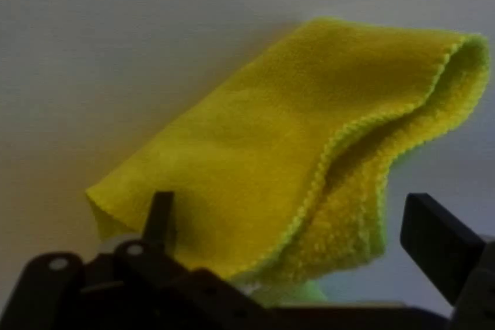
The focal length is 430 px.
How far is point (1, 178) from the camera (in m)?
0.237
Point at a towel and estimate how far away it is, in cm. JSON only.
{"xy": [273, 158], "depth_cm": 16.5}
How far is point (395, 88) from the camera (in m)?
0.152
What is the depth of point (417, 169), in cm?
19.7
